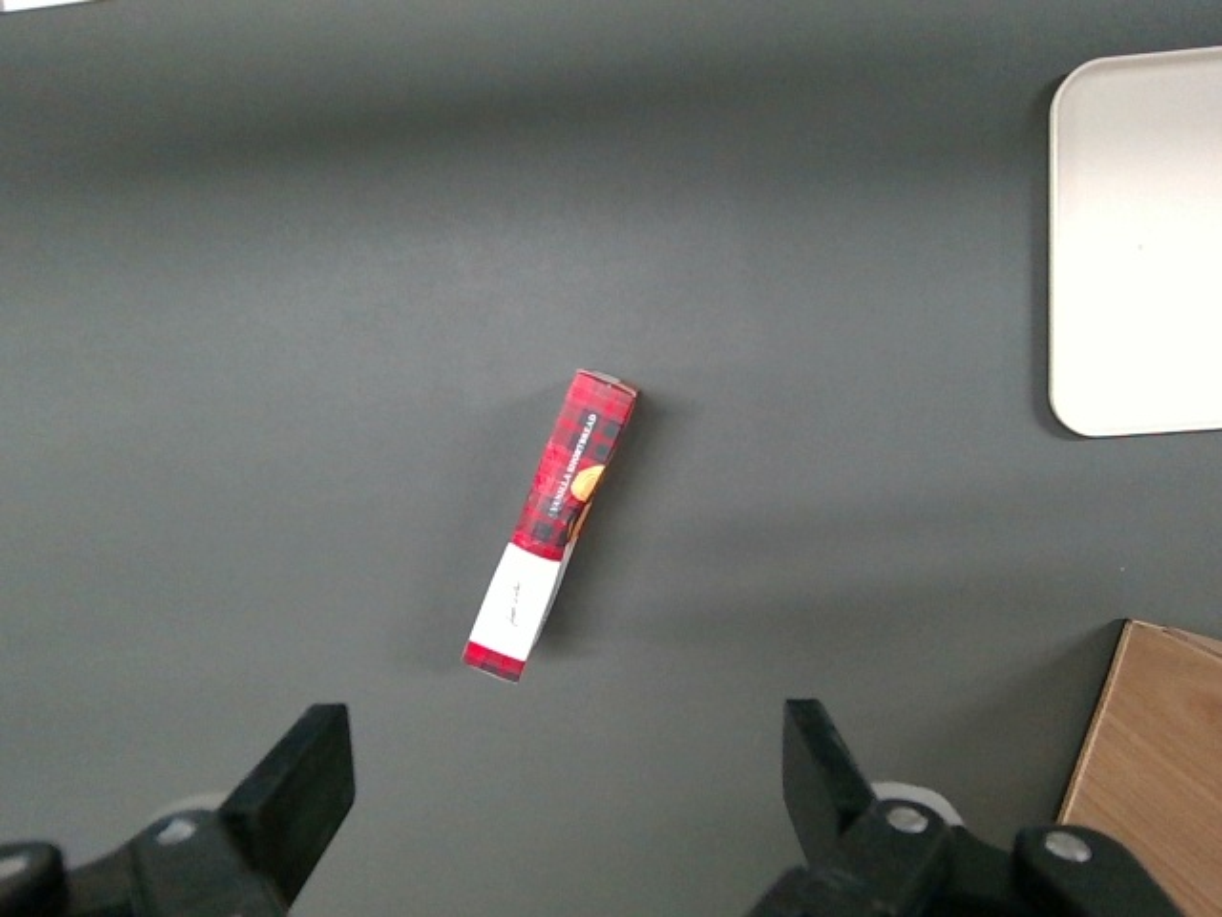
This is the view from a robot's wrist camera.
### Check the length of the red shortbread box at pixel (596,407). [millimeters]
220

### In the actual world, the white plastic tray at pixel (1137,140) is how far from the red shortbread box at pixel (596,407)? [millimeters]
426

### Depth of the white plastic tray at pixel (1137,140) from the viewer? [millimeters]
517

